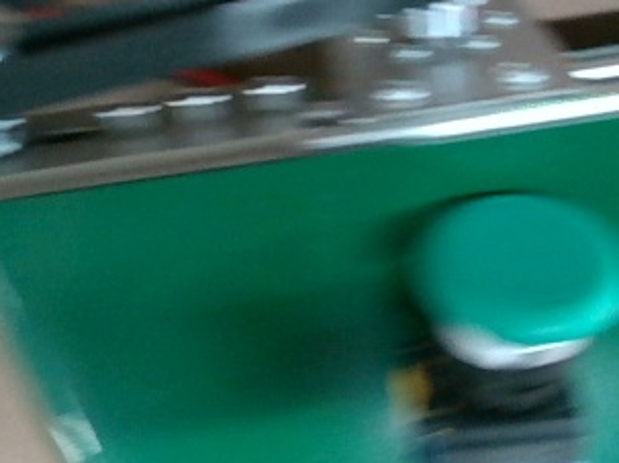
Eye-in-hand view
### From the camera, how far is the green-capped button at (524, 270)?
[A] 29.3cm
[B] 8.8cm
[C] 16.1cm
C

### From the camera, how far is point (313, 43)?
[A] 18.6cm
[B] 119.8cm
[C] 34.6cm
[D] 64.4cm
A

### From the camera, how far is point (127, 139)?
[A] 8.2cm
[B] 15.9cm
B

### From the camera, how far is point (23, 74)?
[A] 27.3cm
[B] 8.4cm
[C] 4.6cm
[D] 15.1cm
D

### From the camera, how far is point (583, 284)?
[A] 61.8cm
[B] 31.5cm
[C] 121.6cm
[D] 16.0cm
D

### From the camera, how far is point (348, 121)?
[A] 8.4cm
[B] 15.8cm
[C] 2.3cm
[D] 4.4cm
B

